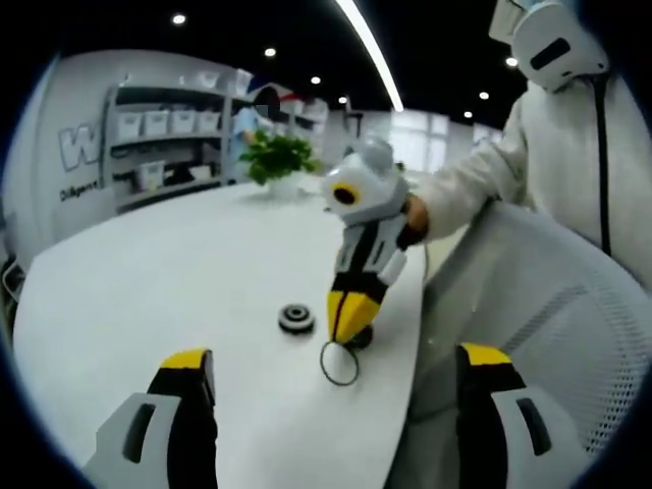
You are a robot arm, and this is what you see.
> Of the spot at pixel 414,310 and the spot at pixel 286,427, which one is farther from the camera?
The spot at pixel 414,310
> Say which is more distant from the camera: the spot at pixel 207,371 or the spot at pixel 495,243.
The spot at pixel 495,243
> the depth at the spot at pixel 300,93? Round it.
Roughly 3.51 m
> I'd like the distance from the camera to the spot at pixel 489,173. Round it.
Roughly 0.25 m
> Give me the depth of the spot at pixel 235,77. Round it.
Roughly 1.83 m
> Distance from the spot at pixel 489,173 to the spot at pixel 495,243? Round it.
Roughly 0.11 m
